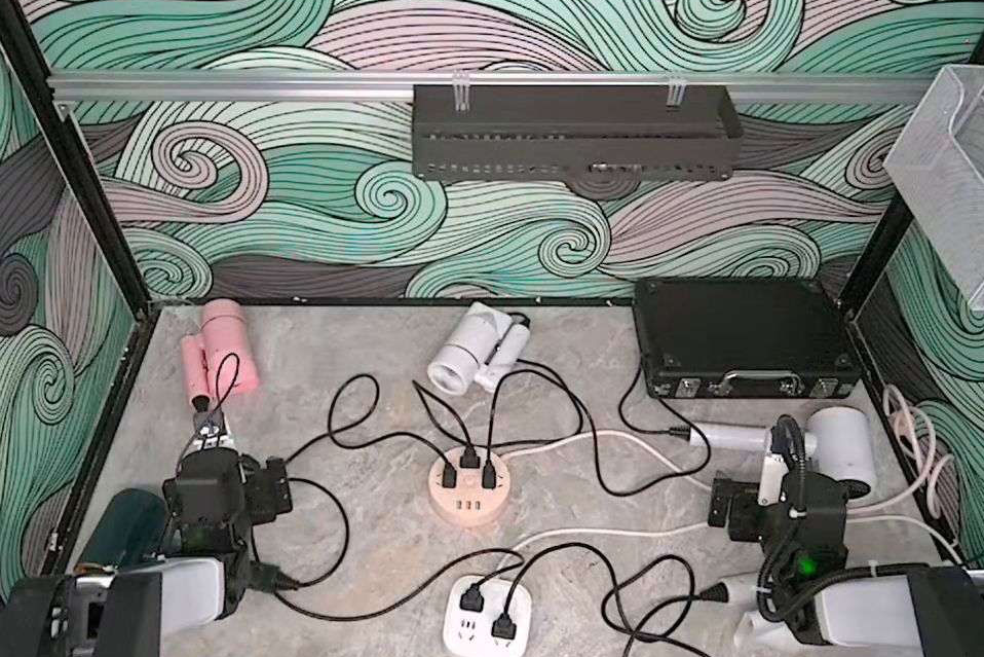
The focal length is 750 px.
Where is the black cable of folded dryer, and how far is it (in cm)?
(469, 458), 99.0 cm
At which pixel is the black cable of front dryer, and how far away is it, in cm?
(721, 591), 89.1 cm
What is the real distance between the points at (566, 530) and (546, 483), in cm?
7.5
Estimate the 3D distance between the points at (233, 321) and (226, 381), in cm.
10.2
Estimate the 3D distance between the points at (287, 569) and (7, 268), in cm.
50.8
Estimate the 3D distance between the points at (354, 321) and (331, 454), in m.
0.259
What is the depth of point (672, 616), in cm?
89.4
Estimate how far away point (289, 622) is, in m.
0.897
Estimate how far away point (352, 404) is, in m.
1.108
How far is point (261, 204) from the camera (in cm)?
113.6
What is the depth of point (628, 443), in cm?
105.5
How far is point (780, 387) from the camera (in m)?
1.074
